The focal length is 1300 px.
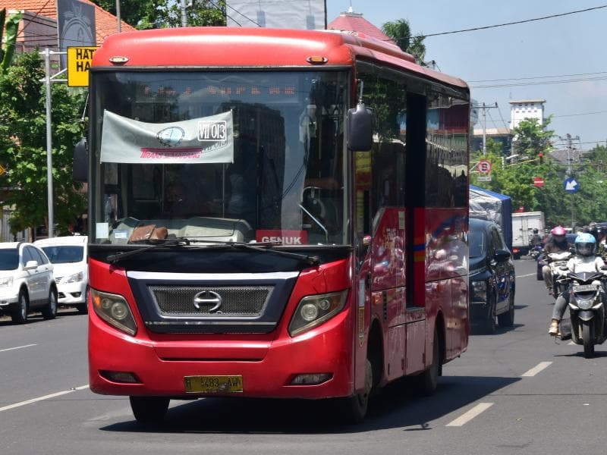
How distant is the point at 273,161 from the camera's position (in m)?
9.95

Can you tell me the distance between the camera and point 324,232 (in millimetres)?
9867

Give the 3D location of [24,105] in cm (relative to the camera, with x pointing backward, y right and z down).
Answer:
(-4369, -938, -410)

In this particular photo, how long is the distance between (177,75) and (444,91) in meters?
4.47

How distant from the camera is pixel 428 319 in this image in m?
13.0

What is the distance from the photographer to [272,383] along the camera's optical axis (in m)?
9.72

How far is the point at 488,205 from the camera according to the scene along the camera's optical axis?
3841 cm

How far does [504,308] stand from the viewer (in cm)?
2420

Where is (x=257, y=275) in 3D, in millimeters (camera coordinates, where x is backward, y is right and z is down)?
(-9781, -346, 363)

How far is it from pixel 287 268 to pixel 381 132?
2.03m

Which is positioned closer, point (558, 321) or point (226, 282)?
point (226, 282)

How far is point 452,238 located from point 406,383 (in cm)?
167

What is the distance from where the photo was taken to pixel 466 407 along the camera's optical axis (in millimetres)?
12141

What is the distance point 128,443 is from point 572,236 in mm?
54795

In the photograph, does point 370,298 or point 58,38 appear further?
point 58,38

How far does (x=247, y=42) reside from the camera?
10125mm

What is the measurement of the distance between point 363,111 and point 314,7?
3327 cm

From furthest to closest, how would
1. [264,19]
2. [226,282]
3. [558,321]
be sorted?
[264,19] > [558,321] > [226,282]

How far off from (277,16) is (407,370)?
31947 mm

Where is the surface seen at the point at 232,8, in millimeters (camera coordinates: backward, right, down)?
(-42844, -2340, -7219)

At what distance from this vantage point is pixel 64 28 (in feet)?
163

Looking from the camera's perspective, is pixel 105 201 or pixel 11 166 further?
pixel 11 166

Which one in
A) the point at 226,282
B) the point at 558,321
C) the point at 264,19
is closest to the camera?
the point at 226,282
